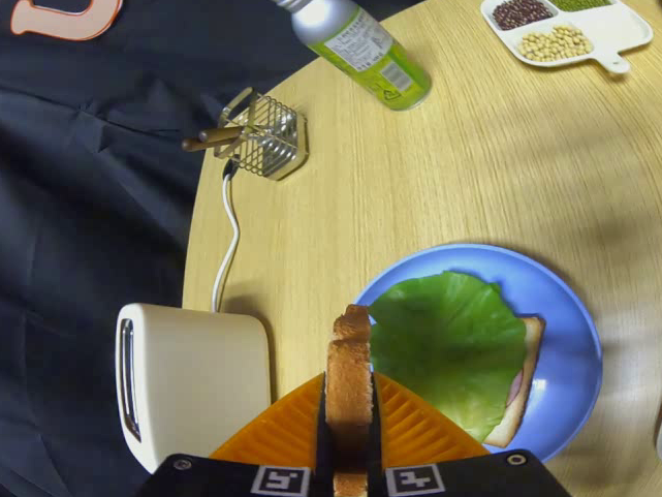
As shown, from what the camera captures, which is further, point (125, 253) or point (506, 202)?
point (125, 253)

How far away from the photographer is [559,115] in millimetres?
209

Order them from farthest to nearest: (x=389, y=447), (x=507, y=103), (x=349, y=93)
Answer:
(x=349, y=93)
(x=507, y=103)
(x=389, y=447)

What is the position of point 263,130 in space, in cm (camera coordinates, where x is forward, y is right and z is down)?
(36.8, -8.0, -15.6)

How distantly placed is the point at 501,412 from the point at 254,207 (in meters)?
0.43

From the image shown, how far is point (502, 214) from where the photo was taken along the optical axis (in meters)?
0.23

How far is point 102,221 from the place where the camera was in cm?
78.8

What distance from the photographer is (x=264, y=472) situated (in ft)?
0.22

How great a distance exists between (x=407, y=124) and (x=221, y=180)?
0.40m

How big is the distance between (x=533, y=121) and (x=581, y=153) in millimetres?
55

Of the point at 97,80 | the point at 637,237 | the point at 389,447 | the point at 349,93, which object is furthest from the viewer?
the point at 97,80

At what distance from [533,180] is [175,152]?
36.87 inches

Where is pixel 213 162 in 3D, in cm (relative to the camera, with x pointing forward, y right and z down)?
(66.0, -24.9, -20.3)

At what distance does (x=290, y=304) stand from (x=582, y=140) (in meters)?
0.34

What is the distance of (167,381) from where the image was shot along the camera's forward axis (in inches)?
10.37

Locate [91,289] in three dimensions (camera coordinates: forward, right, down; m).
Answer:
(0.705, -0.614, 0.124)

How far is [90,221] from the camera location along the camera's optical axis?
760 millimetres

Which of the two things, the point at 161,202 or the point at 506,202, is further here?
the point at 161,202

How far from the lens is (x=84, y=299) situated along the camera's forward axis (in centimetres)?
68.3

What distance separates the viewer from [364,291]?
10.44 inches

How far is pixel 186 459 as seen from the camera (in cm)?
6.8

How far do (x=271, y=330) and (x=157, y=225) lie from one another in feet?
2.31

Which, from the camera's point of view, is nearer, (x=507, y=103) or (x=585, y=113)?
(x=585, y=113)
